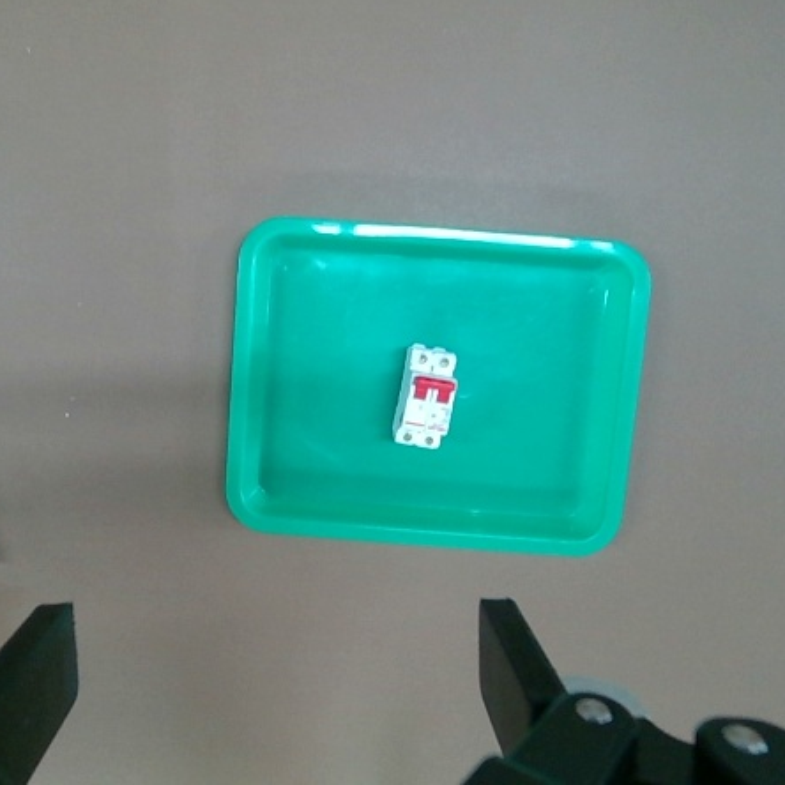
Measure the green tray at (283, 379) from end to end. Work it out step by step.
True span ≈ 33.3 cm
Endpoints: (233, 371), (636, 402)
Span in the image = √((636 - 233)² + (402 - 371)²) = 404 px
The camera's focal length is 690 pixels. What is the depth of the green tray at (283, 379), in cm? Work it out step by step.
Depth = focal length × true span / span in the image = 690 × 33.3 / 404 = 56.9 cm
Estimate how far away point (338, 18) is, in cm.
55.3
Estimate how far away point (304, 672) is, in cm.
62.1
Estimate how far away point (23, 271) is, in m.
0.587
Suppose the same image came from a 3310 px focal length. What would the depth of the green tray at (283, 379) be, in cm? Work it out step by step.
Depth = focal length × true span / span in the image = 3310 × 33.3 / 404 = 272.8 cm
